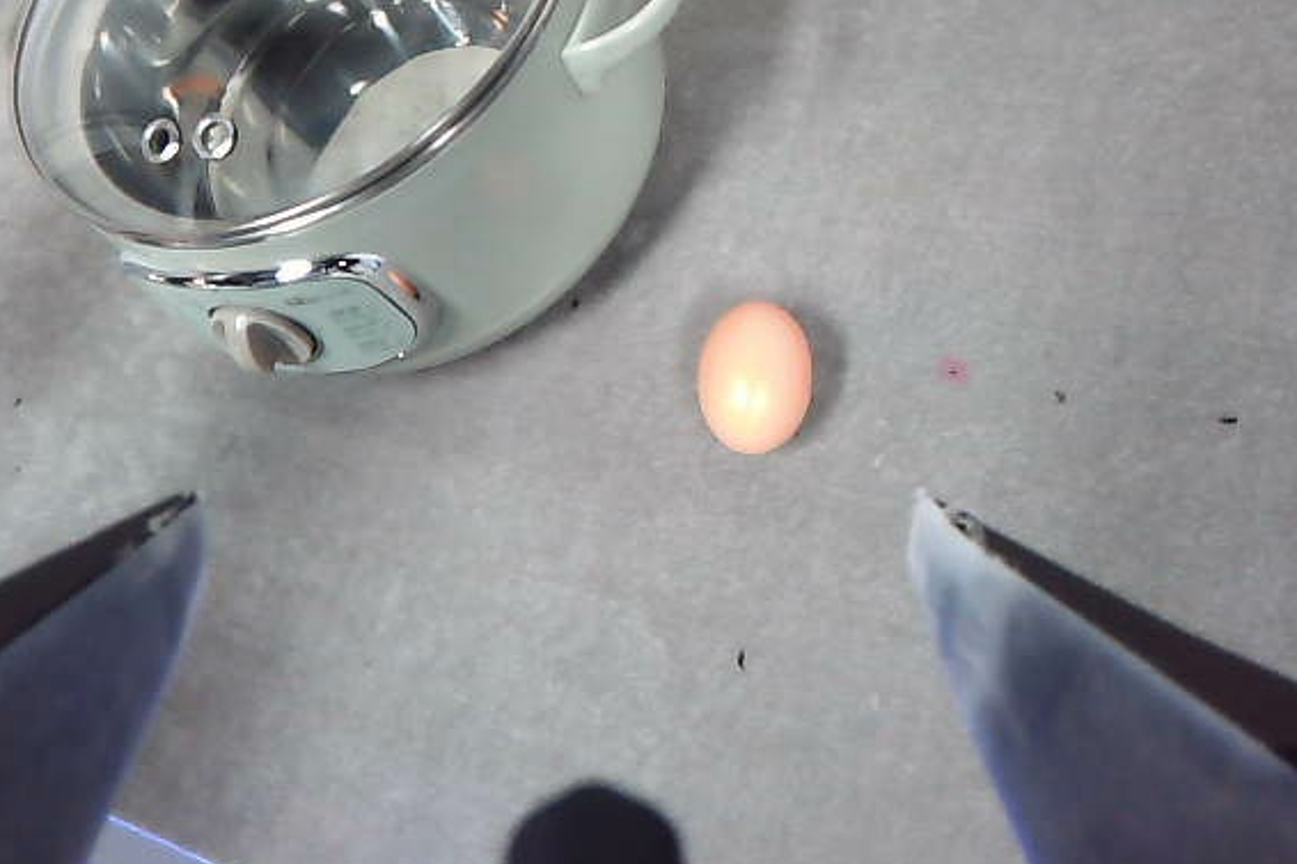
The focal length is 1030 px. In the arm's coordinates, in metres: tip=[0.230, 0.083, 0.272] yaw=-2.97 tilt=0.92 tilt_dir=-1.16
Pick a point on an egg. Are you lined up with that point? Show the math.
Egg: at (755, 376)
Going straight down, the gripper lands at: (800, 763)
Offset right in the image ≈ 0.001 m
Offset up in the image ≈ 0.125 m
Image right, in the arm's axes = (cos(yaw), sin(yaw)) = (cos(-2.97), sin(-2.97)) = (-0.985, -0.171)
Image up, in the arm's axes = (-sin(yaw), cos(yaw)) = (0.171, -0.985)
Move = offset right * image right + offset up * image up = 0.001 * (-0.985, -0.171) + 0.125 * (0.171, -0.985) = (0.020, -0.123) m
Target = tip + move = (0.230, 0.083) + (0.020, -0.123) = (0.250, -0.040) m
Distance to move = sqrt(0.020^2 + (-0.123)^2) = 0.125 m
Lined up (within 0.02 m)? 0.125 >= 0.02, so no
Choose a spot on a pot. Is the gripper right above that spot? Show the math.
Pot: at (381, 120)
Going straight down, the gripper lands at: (800, 763)
Offset right in the image ≈ -0.167 m
Offset up in the image ≈ 0.286 m
Image right, in the arm's axes = (cos(yaw), sin(yaw)) = (cos(-2.97), sin(-2.97)) = (-0.985, -0.171)
Image up, in the arm's axes = (-sin(yaw), cos(yaw)) = (0.171, -0.985)
Move = offset right * image right + offset up * image up = -0.167 * (-0.985, -0.171) + 0.286 * (0.171, -0.985) = (0.213, -0.253) m
Target = tip + move = (0.230, 0.083) + (0.213, -0.253) = (0.443, -0.170) m
Distance to move = sqrt(0.213^2 + (-0.253)^2) = 0.331 m
Lined up (within 0.02 m)? 0.331 >= 0.02, so no
